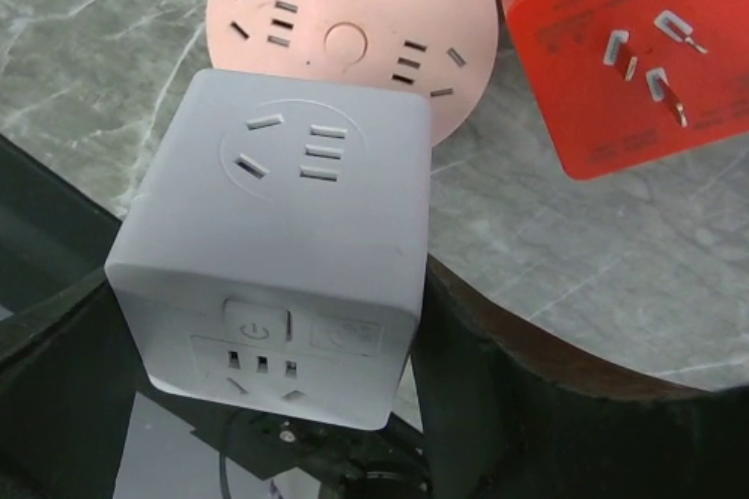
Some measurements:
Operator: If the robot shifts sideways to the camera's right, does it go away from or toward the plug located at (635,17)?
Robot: toward
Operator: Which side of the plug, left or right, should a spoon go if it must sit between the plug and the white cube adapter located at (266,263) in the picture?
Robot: left
